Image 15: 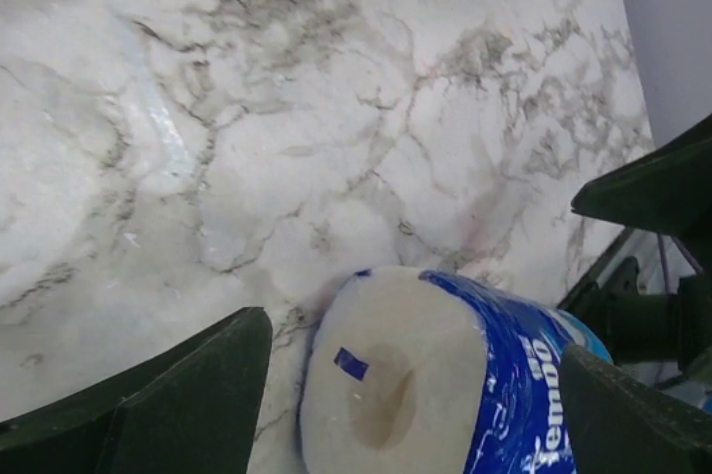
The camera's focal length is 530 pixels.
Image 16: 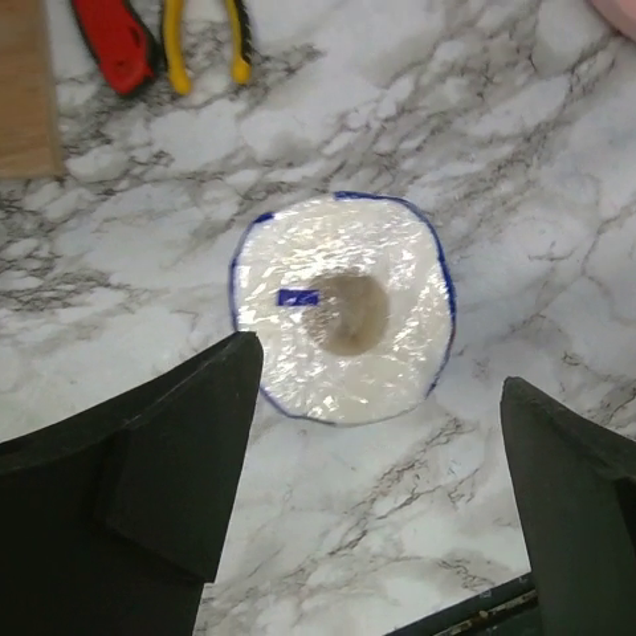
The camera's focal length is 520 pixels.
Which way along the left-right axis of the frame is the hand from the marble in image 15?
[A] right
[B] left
[A] right
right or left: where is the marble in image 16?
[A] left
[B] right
[B] right
